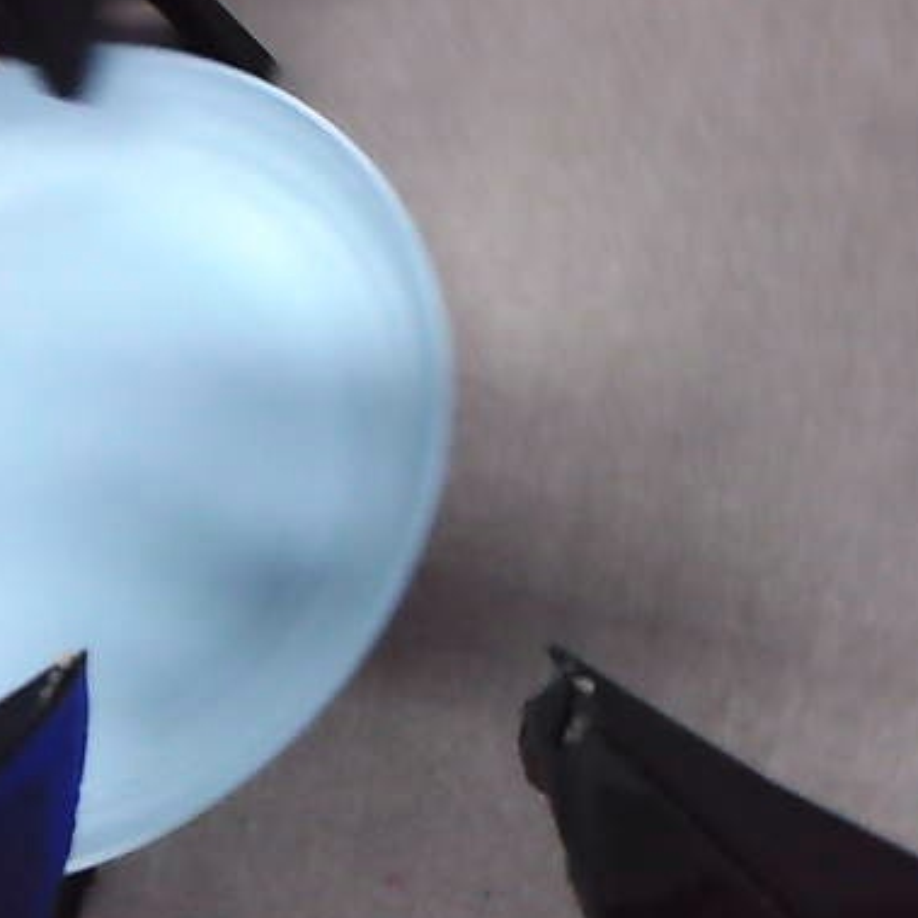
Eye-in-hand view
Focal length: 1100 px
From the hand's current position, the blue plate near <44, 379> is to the left.
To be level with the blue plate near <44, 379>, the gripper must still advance 17 cm.
